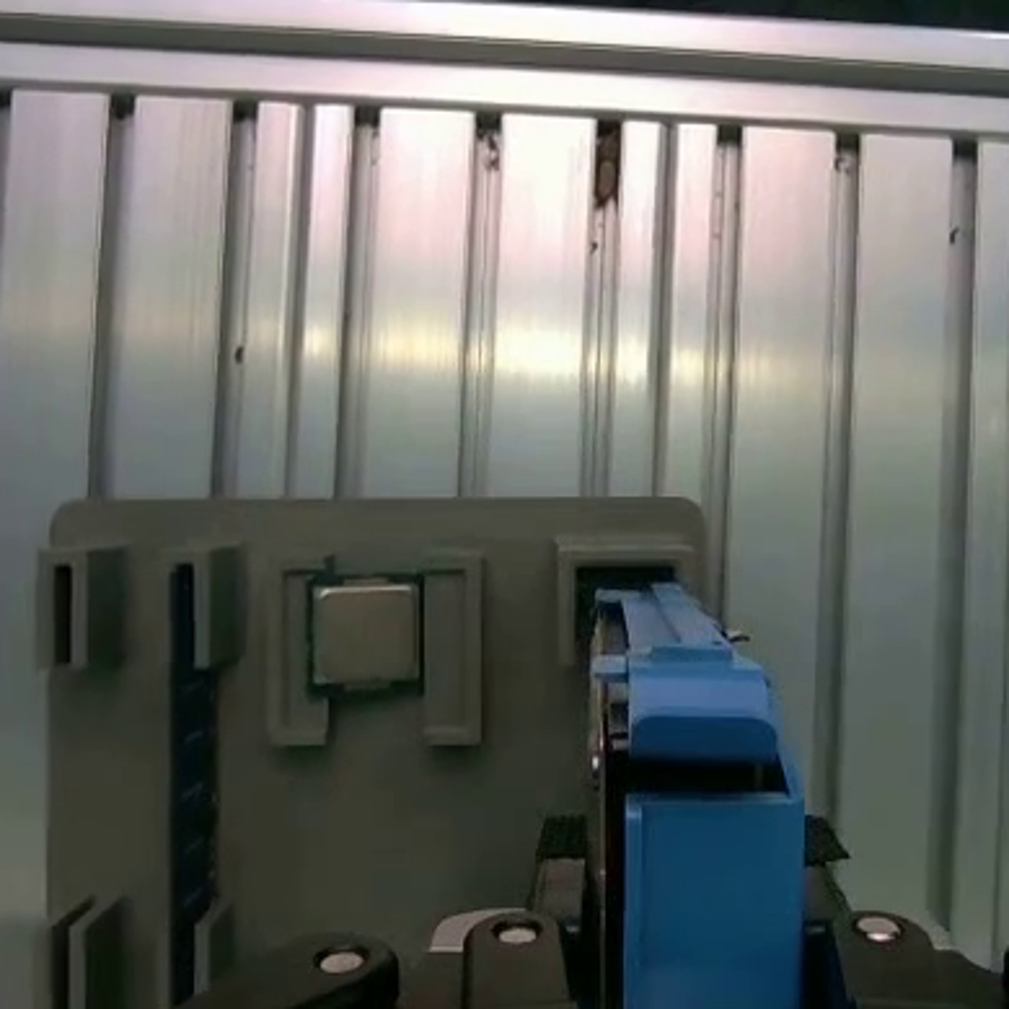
### Mirror the photo across its vertical centre line. From the small square chip at (x=366, y=635), which way is the disk at (x=697, y=818) now, right or left?
Left.

### Sliding the small square chip at (x=366, y=635) toward the disk at (x=697, y=818)? Push it right or left, as the camera sees it?
Right.

